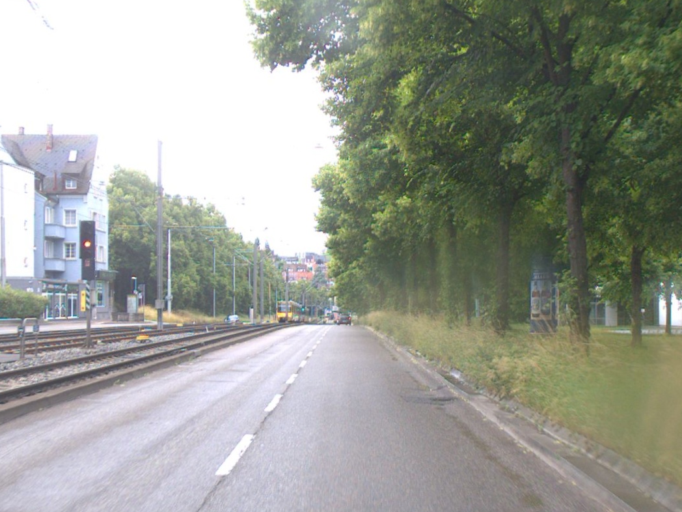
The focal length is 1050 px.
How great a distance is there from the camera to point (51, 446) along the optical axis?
37.7 feet

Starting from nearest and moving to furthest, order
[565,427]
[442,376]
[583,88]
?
[565,427], [583,88], [442,376]

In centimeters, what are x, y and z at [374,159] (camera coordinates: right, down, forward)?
(93, -253, 2907)

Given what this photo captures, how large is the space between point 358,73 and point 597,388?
9.90 m

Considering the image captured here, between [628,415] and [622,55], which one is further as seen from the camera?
[622,55]

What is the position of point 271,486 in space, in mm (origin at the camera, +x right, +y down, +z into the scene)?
(-616, 1934, 9188)

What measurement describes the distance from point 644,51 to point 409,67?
5.14 meters

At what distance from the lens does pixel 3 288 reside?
74.7m

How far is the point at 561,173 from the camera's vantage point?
795 inches

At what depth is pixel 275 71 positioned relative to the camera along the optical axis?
684 inches

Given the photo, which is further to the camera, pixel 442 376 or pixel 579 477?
pixel 442 376

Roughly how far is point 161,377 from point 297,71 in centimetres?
793

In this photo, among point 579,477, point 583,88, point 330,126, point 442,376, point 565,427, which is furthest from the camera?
point 442,376

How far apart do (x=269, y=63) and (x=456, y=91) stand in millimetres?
3073

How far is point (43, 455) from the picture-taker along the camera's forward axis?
10795 mm

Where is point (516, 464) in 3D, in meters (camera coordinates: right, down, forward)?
(1.81, 2.05, 10.75)

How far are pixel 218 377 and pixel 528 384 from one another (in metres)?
10.6

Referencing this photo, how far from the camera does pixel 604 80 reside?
47.8 ft

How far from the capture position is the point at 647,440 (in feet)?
28.9

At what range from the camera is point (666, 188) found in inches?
1121

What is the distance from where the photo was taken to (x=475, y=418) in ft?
50.0

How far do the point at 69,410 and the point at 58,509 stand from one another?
750cm
